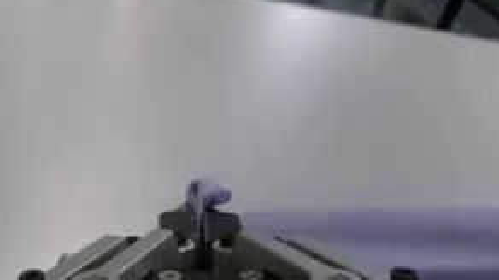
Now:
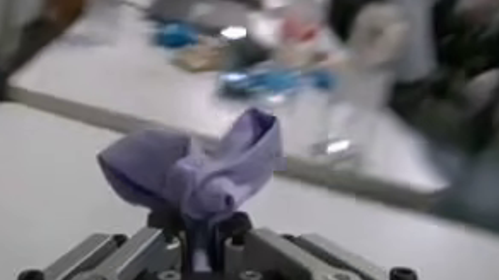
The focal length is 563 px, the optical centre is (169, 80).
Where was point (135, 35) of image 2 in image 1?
out of view
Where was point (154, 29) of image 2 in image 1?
out of view
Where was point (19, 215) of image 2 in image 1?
out of view
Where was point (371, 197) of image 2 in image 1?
out of view
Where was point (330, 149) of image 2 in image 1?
out of view
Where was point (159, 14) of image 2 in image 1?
out of view
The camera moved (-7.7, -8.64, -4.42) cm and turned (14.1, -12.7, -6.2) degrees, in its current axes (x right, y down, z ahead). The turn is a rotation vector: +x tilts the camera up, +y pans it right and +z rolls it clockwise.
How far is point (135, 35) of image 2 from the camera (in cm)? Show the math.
Match in image 1: out of view, so can't triangulate
Depth ≈ 109.5 cm
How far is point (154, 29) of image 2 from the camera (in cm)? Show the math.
Match in image 1: out of view, so can't triangulate
Depth ≈ 115.4 cm
